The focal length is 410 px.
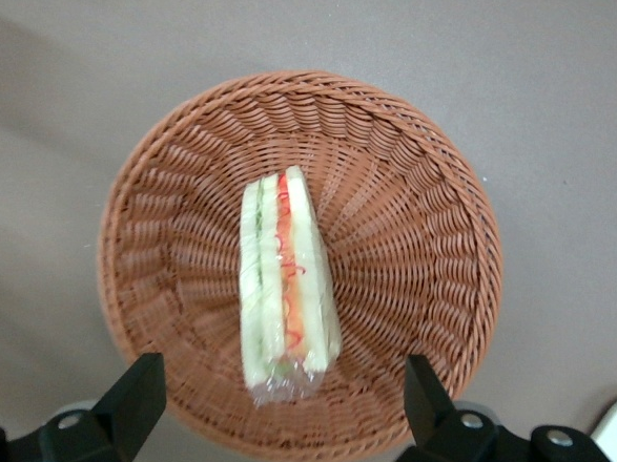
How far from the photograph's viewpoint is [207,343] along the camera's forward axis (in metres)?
0.354

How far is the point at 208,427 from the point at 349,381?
11.8 cm

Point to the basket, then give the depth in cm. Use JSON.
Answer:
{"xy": [419, 183], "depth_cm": 30.3}

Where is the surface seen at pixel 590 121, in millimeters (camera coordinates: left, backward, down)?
(-216, -305, -84)

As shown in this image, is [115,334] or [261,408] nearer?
[115,334]

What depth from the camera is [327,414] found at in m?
0.333

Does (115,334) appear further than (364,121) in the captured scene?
Yes

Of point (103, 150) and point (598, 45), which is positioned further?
point (103, 150)

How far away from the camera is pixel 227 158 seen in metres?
0.326

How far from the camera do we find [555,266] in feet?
1.066

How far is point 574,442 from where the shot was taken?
9.1cm

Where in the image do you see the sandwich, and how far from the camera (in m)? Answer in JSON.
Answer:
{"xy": [284, 288], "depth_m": 0.242}

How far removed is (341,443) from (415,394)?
217 mm

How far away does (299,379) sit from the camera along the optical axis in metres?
0.224

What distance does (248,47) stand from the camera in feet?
1.059

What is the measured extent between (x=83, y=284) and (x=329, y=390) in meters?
0.239

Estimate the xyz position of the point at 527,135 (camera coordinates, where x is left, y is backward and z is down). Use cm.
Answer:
(-17.0, -31.2, -7.4)

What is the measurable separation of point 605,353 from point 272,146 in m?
0.324

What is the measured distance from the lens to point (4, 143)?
1.170 feet
